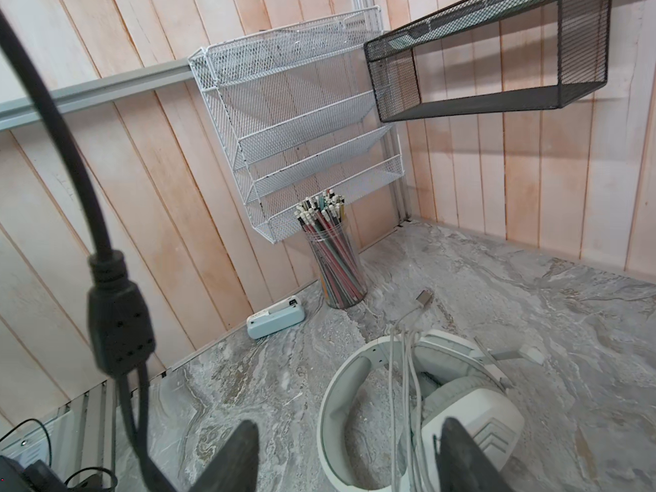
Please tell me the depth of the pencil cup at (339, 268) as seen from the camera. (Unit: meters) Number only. 0.588
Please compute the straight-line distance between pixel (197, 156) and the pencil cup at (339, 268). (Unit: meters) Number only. 0.333
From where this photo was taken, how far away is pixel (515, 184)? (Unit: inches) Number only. 24.0
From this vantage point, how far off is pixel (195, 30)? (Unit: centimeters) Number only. 59.9
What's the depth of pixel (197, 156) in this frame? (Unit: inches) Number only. 25.5
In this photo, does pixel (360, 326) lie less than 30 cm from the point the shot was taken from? Nope.
